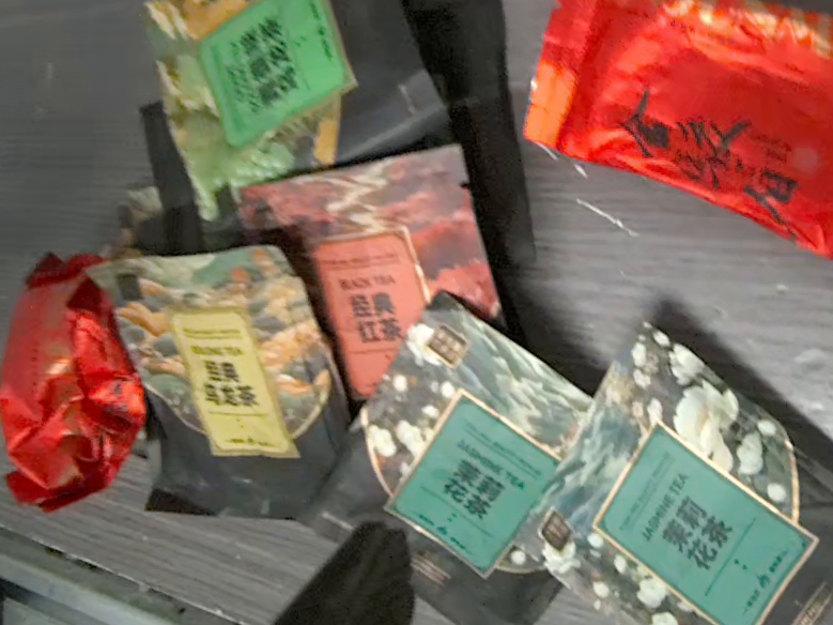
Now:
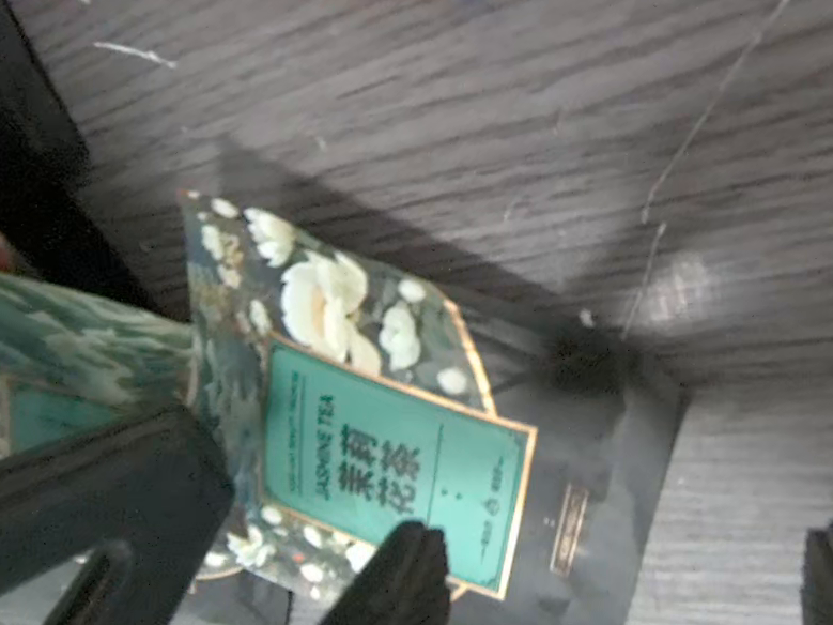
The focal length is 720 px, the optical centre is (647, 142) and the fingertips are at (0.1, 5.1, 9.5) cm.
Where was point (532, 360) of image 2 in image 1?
[832, 495]
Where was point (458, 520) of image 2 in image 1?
[736, 583]
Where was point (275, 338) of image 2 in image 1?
[661, 427]
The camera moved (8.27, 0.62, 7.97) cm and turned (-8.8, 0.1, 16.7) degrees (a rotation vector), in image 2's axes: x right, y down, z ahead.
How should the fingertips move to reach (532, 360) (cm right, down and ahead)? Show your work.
Match in image 1: (832, 495)
Lens distortion: small
Without the rotation = (832, 495) rotated by (8.8, -0.1, -16.7) degrees = (894, 305)
Shift in x = 894 - 532 = 362 px
Pixels from centre = 894 - 647 = 247 px
Depth = (focal length · move right - pixels from centre · move ahead) / shift = (720 · 8.27 - 247 · 7.97) / 362 = (5954.4 - 1968.59) / 362 = 3985.81 / 362 = 11.0 cm
Right of the camera ≈ -1.8 cm
Down from the camera ≈ 3.1 cm
Offset = (right, down, depth) - fingertips = (-1.8, 3.1, 11.0) - (0.1, 5.1, 9.5) = (-1.9, -2.0, 1.5) cm
Is that point where the fingertips would close? no
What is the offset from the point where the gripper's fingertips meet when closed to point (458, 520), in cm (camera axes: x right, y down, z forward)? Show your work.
Match in image 1: (736, 583)
Lens distortion: small
Without the rotation = (736, 583) rotated by (8.8, -0.1, -16.7) degrees = (827, 405)
Shift in x = 827 - 458 = 369 px
Pixels from centre = 827 - 647 = 180 px
Depth = (focal length · move right - pixels from centre · move ahead) / shift = (720 · 8.27 - 180 · 7.97) / 369 = (5954.4 - 1434.6) / 369 = 4519.8 / 369 = 12.2 cm
Right of the camera ≈ -3.2 cm
Down from the camera ≈ 6.0 cm
Offset = (right, down, depth) - fingertips = (-3.2, 6.0, 12.2) - (0.1, 5.1, 9.5) = (-3.3, 0.9, 2.7) cm
Is that point where the fingertips would close? no
